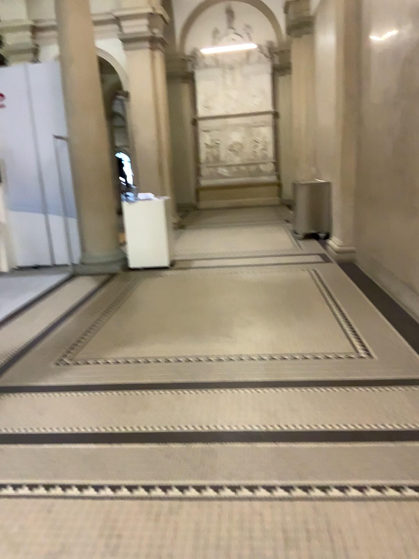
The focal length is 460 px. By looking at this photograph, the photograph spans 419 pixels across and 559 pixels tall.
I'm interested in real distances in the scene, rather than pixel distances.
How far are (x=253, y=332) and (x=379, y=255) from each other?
1.87 m

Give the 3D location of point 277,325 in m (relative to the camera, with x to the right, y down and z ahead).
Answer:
(0.61, 0.46, 4.15)

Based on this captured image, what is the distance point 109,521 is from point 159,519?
0.73 ft

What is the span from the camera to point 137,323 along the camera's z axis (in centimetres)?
443

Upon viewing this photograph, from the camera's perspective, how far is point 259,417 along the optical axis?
8.85ft

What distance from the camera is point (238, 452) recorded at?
2.34 metres

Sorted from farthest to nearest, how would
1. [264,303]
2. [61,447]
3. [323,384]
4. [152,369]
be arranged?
[264,303]
[152,369]
[323,384]
[61,447]

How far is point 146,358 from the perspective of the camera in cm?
365

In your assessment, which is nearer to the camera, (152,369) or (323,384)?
(323,384)

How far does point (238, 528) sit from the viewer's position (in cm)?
185

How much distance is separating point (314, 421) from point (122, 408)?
1.17m

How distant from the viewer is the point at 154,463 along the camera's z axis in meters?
2.35

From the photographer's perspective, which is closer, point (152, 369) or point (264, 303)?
point (152, 369)

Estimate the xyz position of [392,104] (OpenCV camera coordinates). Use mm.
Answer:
(1795, -1641, 4523)

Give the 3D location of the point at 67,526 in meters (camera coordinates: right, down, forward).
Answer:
(-0.60, 1.07, 1.97)

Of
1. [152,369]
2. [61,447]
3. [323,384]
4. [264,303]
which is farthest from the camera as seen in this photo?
[264,303]

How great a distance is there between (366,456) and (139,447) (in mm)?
1151

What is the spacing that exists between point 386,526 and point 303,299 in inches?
119

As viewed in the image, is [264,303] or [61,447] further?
[264,303]

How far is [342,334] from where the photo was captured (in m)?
3.86

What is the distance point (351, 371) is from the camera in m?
3.19

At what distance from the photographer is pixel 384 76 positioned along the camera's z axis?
15.6 ft

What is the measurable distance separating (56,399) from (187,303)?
2.04 meters
